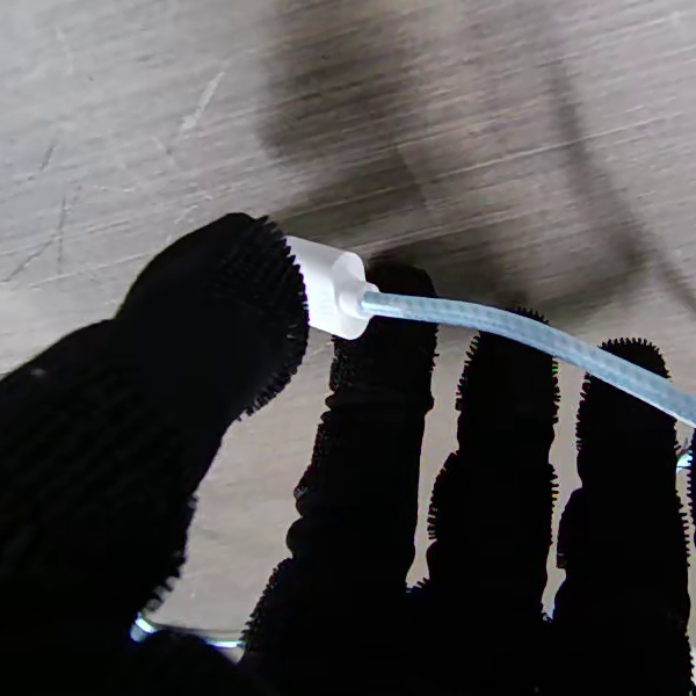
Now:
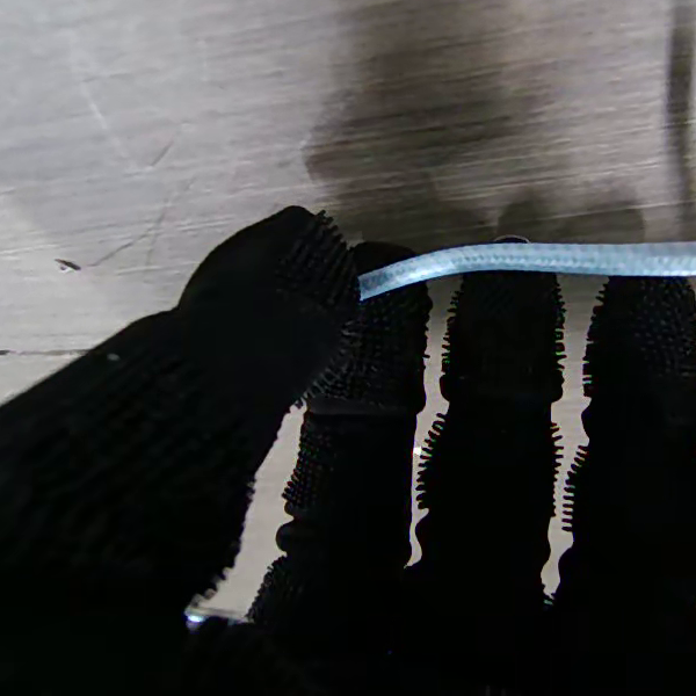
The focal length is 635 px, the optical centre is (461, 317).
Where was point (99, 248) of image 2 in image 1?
[7, 262]
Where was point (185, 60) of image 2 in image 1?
[48, 55]
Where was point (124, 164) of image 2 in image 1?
[13, 170]
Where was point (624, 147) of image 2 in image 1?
[502, 93]
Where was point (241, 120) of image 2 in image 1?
[119, 110]
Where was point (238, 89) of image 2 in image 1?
[108, 79]
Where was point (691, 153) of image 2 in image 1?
[569, 91]
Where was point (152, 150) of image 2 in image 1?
[37, 152]
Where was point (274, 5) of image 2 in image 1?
out of view
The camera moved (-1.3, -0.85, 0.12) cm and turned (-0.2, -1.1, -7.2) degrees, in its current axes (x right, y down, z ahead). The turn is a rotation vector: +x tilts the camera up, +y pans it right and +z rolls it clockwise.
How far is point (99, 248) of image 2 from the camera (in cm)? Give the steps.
Match in image 1: (7, 262)
Lens distortion: small
Corrected for the turn = (7, 262) rotated by (0.2, 1.1, 7.2) degrees = (35, 206)
Parallax in x = 35 − 99 = -64 px
Pixels from centre = 35 − 461 = -426 px
Depth = (focal length × move right − pixels from centre × move ahead) ÷ parallax = (635 × (-1.3) − (-426) × 0.12) ÷ (-64) = (-825.5 − (-51.12)) ÷ (-64) = -774.38 ÷ (-64) = 12.1 cm
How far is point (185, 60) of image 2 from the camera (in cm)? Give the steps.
Match in image 1: (48, 55)
Lens distortion: small
Corrected for the turn = (48, 55) rotated by (0.2, 1.1, 7.2) degrees = (100, 7)
Parallax in x = 100 − 185 = -85 px
Pixels from centre = 100 − 461 = -361 px
Depth = (focal length × move right − pixels from centre × move ahead) ÷ parallax = (635 × (-1.3) − (-361) × 0.12) ÷ (-85) = (-825.5 − (-43.32)) ÷ (-85) = -782.18 ÷ (-85) = 9.2 cm
